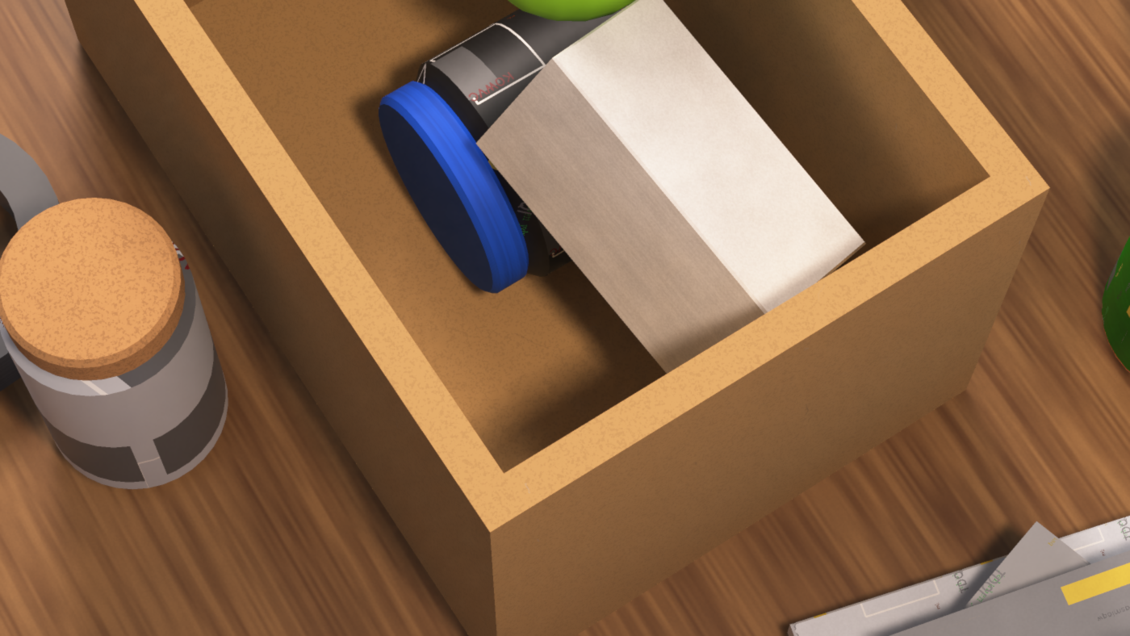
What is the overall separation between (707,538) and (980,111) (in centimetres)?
19.1

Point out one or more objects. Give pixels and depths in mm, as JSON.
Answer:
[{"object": "jar", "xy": [112, 342], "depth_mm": 819}]

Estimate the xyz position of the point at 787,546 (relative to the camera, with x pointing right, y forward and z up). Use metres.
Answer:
(0.079, 0.919, -0.080)

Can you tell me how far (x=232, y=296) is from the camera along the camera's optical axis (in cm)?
95.4

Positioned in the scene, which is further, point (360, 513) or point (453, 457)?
point (360, 513)

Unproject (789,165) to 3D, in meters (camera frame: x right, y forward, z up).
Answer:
(0.072, 0.834, 0.049)

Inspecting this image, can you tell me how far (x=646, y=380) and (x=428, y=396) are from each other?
7.64 inches

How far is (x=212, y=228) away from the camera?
935 mm

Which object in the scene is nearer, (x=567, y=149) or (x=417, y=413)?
(x=417, y=413)

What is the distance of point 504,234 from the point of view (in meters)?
0.890

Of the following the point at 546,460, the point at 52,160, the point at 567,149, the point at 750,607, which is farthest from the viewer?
the point at 52,160

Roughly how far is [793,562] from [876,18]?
0.690ft

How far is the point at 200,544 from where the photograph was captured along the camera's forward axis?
0.917m

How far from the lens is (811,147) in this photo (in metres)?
0.911

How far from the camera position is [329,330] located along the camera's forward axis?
2.662 ft

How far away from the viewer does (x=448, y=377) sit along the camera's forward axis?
3.081 ft

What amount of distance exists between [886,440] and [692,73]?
0.176 meters

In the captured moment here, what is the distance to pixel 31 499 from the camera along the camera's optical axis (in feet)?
3.030
